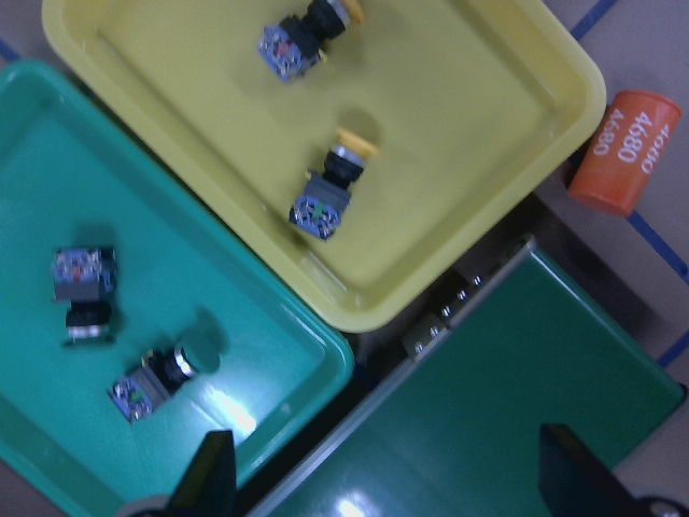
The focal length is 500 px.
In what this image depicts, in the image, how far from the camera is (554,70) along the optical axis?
0.358 meters

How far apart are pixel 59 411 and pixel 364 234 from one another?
28.2 centimetres

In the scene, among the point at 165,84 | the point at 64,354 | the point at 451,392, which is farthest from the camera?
the point at 64,354

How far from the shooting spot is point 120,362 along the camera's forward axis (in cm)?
39.7

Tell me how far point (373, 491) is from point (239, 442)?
4.90 inches

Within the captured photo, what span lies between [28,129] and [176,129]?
4.48 inches

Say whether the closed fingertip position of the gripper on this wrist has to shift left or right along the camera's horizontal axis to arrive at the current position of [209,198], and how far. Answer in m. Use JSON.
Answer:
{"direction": "left", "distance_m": 0.108}

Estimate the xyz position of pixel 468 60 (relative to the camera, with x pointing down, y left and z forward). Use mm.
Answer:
(-146, -90, 370)

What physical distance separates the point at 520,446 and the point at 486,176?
0.636ft

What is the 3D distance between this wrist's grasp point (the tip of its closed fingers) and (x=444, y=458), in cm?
19.9

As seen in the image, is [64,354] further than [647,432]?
Yes

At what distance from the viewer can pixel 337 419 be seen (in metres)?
0.401

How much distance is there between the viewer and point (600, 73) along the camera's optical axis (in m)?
0.347

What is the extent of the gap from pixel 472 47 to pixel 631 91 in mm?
116

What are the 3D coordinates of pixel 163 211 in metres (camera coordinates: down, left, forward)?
(-0.036, 0.139, 0.381)

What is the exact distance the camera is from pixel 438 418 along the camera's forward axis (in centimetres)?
33.3

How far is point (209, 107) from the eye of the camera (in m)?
0.372

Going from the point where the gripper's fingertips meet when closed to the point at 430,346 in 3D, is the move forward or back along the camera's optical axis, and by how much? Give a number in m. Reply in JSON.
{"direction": "forward", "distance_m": 0.170}

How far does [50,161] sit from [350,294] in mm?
247

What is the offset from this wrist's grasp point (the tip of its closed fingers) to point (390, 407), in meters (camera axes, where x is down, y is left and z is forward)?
(0.041, -0.017, 0.172)

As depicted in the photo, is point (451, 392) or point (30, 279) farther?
point (30, 279)

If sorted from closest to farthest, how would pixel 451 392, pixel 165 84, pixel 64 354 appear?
pixel 451 392 < pixel 165 84 < pixel 64 354

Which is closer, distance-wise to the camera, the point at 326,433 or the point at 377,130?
the point at 377,130

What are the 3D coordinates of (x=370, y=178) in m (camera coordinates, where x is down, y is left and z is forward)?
(-0.061, -0.018, 0.381)

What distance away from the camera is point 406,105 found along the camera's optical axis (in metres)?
0.374

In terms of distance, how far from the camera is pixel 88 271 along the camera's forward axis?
35.9 centimetres

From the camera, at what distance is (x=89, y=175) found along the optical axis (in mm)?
377
